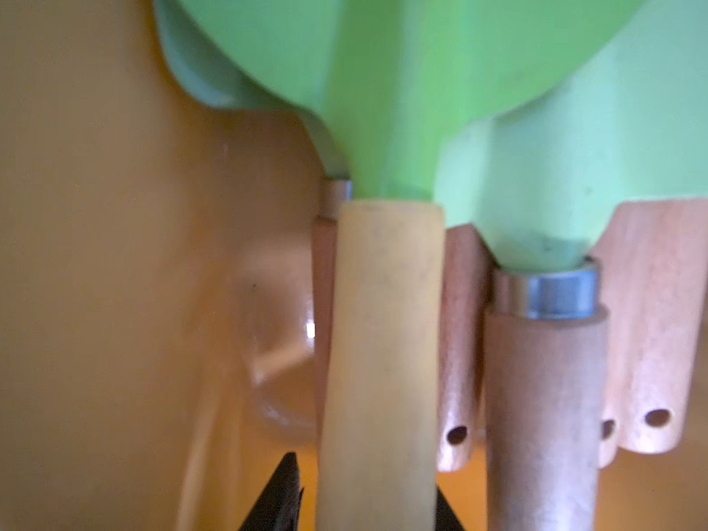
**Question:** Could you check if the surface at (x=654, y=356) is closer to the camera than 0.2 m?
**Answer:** yes

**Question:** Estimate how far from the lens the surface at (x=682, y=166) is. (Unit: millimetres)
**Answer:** about 58 mm

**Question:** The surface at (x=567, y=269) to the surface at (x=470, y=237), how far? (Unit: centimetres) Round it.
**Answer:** about 2 cm

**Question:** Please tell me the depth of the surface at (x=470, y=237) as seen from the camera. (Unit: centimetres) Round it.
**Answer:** about 6 cm

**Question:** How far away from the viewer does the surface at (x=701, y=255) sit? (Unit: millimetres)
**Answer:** about 72 mm

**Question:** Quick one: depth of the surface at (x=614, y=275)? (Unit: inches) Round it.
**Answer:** about 3 in

